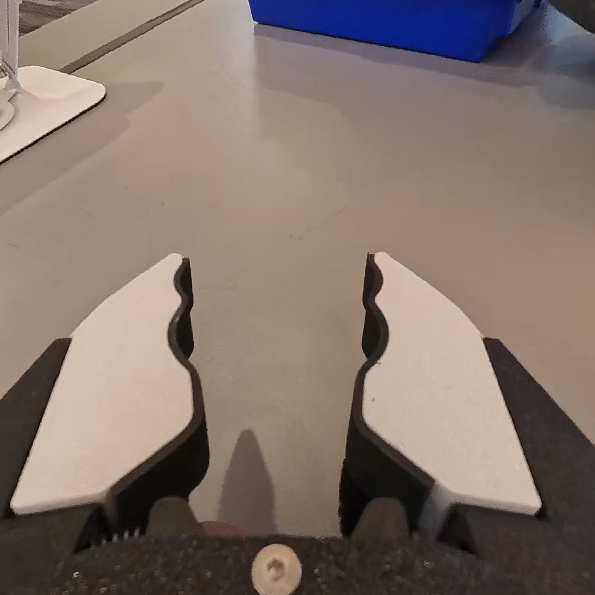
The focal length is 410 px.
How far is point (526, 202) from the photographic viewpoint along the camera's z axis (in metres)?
0.25

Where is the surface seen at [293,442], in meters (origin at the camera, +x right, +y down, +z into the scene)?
(-0.002, 0.061, 0.177)

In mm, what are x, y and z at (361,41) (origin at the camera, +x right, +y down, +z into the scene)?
(62, -258, 407)

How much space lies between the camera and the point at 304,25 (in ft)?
1.40

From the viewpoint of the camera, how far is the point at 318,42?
418 mm

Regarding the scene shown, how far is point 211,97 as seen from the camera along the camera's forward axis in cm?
36.9

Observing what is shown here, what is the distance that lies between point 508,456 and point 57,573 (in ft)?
0.22

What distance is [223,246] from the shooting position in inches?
9.90

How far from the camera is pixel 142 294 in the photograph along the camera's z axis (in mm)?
103

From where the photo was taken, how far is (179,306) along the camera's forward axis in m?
0.10

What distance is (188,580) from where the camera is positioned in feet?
0.16

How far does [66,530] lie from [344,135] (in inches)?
12.02

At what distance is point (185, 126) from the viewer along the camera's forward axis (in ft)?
1.12

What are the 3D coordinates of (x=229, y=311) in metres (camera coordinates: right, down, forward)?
(-0.038, 0.007, 0.221)
